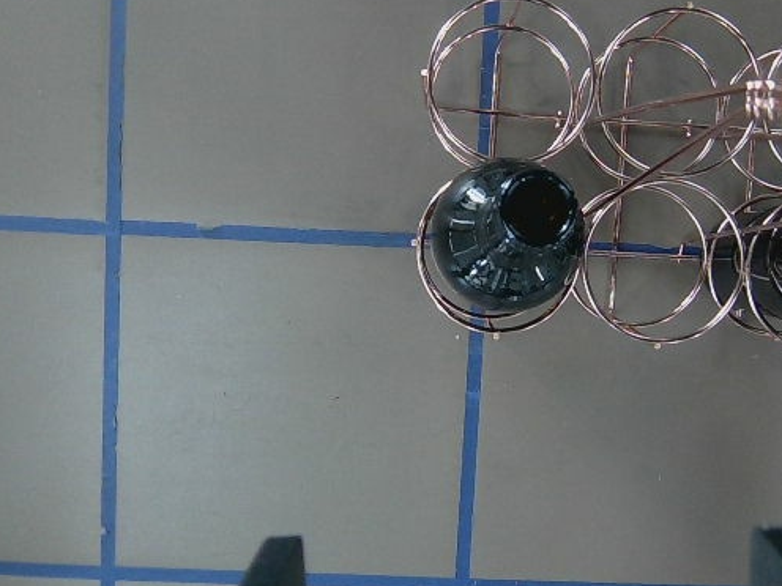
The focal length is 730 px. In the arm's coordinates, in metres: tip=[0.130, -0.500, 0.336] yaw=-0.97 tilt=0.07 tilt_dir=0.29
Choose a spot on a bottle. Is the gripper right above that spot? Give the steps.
Bottle: at (508, 219)
Spot straight below the gripper: (478, 351)
Offset right in the picture ~ 0.004 m
Offset up in the picture ~ 0.076 m
Picture right, in the arm's axes = (cos(yaw), sin(yaw)) = (cos(-0.97), sin(-0.97)) = (0.565, -0.825)
Picture up, in the arm's axes = (-sin(yaw), cos(yaw)) = (0.825, 0.565)
Move = offset right * picture right + offset up * picture up = 0.004 * (0.565, -0.825) + 0.076 * (0.825, 0.565) = (0.065, 0.040) m
Target = tip + move = (0.130, -0.500) + (0.065, 0.040) = (0.195, -0.460) m
Length of the move = sqrt(0.065**2 + 0.040**2) = 0.076 m
Lined up (within 0.02 m)? 0.076 >= 0.02, so no
